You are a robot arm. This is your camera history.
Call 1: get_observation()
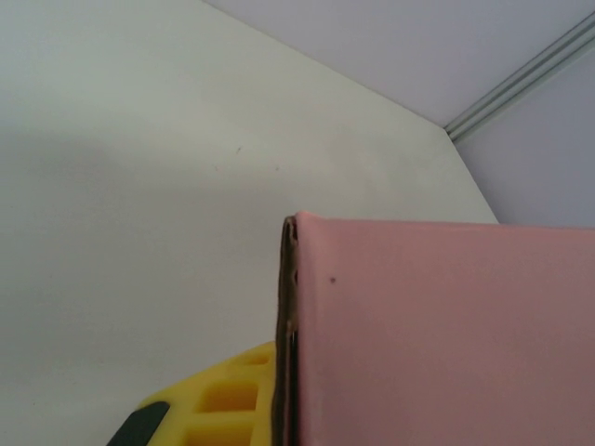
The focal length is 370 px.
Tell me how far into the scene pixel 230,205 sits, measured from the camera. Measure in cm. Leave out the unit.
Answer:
27.7
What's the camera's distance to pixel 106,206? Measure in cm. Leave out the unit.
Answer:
21.5
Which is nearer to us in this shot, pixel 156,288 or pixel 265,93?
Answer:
pixel 156,288
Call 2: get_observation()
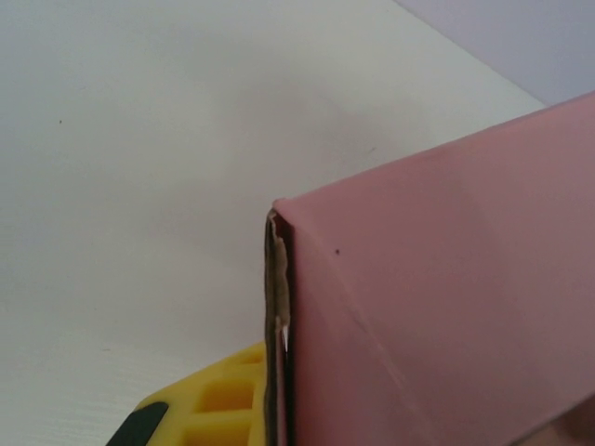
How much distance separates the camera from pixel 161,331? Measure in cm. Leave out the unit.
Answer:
22.9
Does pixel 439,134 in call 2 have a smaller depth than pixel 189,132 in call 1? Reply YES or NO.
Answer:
NO
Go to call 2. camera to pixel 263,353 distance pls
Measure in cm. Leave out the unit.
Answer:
8.3
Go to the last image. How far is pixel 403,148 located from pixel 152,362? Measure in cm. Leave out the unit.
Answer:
29.7
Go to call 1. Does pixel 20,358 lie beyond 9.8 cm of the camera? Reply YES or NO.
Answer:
YES
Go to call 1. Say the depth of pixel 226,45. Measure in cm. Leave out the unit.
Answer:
40.1
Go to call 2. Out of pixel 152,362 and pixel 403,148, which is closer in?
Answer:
pixel 152,362
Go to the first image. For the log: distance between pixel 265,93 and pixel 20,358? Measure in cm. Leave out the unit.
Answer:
32.5
